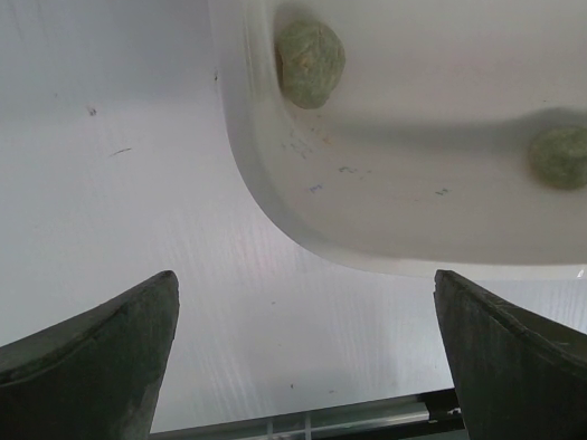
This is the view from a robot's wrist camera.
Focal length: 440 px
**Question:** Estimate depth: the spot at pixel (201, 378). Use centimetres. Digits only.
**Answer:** 27.9

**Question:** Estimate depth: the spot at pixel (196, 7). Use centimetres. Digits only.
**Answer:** 19.2

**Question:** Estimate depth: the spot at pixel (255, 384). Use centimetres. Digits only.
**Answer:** 28.4

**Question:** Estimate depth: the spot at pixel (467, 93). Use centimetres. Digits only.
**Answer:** 21.2

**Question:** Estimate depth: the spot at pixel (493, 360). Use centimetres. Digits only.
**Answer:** 9.9

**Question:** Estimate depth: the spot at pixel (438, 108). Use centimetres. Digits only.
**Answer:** 21.4

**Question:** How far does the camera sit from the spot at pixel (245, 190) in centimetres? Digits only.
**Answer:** 22.8

